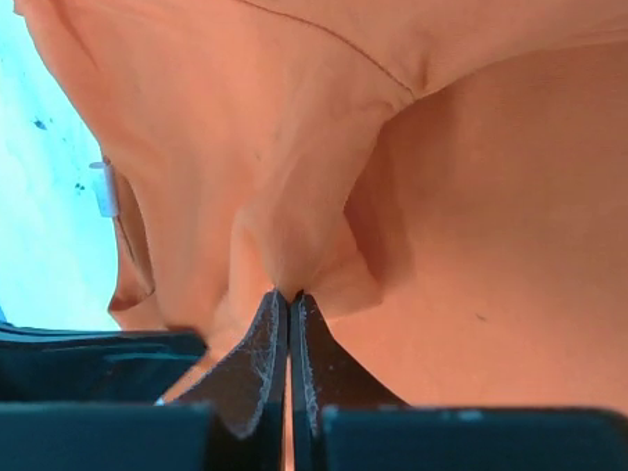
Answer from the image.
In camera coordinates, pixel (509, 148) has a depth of 143 mm.
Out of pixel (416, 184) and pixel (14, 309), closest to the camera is pixel (416, 184).
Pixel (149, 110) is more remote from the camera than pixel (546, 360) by 68 mm.
